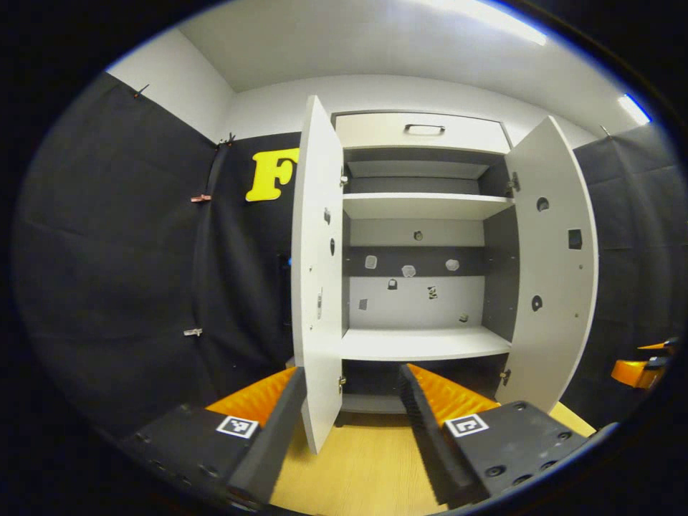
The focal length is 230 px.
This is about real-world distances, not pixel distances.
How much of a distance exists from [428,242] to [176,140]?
123.7cm

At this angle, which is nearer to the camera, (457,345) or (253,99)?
(457,345)

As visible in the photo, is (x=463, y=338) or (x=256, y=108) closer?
(x=463, y=338)

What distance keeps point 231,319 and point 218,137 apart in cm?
120.2

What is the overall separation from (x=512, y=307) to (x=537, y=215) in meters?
0.26

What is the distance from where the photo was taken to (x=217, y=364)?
0.91 m

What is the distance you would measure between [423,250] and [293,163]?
71.5cm

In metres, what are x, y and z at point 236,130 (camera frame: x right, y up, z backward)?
(-0.651, 0.870, -1.061)

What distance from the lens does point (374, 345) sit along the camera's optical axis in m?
0.52

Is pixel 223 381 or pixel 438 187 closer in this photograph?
pixel 438 187

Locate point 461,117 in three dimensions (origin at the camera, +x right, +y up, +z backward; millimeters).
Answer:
(308, 424, -439)

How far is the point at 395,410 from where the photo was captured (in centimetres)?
46.8

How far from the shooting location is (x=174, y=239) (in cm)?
82.6

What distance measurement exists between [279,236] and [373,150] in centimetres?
58.0

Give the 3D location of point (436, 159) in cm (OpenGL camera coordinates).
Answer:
(24.1, 29.7, -52.0)

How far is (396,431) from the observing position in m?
0.47

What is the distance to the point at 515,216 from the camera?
427 mm

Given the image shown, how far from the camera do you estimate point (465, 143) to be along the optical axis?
433mm

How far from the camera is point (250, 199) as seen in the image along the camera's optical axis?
37.70 inches

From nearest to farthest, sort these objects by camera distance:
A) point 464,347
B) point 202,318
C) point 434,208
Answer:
point 464,347 → point 434,208 → point 202,318

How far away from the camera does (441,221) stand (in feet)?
2.27

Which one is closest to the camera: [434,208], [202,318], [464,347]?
[464,347]
